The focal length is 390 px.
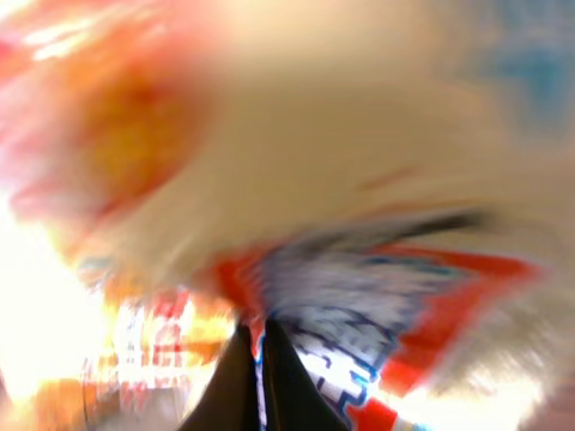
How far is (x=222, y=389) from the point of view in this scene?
0.063m

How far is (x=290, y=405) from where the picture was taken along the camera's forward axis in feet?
0.192

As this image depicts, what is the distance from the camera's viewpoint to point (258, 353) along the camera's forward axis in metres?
0.076

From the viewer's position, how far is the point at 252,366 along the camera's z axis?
0.070m

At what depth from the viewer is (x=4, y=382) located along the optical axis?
15.1 centimetres

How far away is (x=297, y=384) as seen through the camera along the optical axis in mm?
64

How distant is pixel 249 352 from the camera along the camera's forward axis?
76mm

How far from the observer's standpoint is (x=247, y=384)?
65 millimetres
